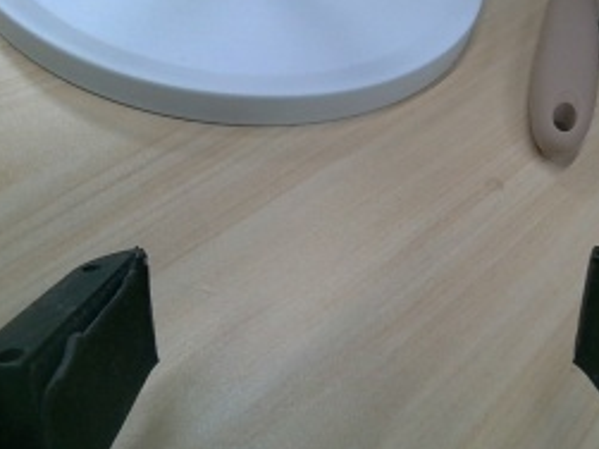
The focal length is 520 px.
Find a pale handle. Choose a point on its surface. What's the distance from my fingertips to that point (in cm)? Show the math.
Where the fingertips would meet: pixel (359, 275), depth ≈ 11.4 cm
Pale handle: pixel (562, 87), depth ≈ 18.7 cm
Ahead = object depth − fingertip depth = 18.7 − 11.4 = 7.3 cm
Right of the fingertips ≈ 8.0 cm
Down from the fingertips ≈ -6.3 cm
Straight-line distance = √(ahead² + right² + down²) = √(7.3² + 8.0² + (-6.3)²) = 12.5 cm
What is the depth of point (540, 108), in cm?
18.5
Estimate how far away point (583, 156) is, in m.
0.190
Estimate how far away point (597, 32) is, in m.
0.212
